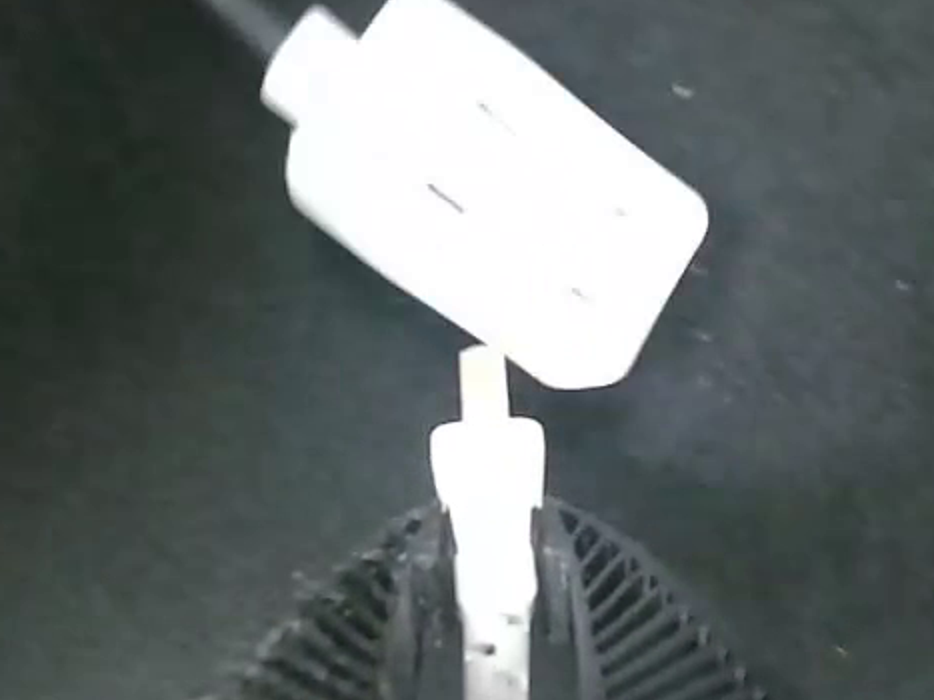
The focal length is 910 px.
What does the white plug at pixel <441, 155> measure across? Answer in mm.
Approximately 35 millimeters
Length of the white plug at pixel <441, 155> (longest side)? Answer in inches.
Approximately 2.4 inches
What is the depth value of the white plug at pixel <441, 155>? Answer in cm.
Approximately 12.1 centimeters
